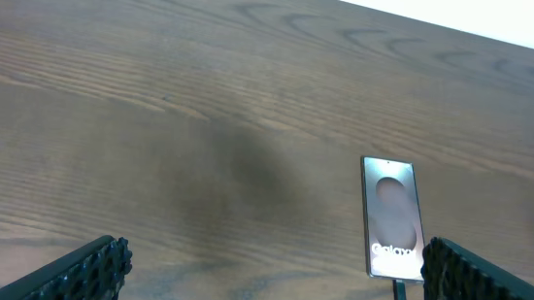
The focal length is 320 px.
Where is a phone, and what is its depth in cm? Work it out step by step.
Location: (393, 226)
Edges: (390, 160), (396, 278)
Size in pixels = √((396 − 390)² + (278 − 160)²) = 118 px
Actual size ≈ 15.8 cm
Depth = focal length × actual size ÷ size in pixels = 320 × 15.8 ÷ 118 = 42.8 cm
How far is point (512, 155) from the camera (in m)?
0.52
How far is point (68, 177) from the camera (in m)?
0.36
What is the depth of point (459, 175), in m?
0.47
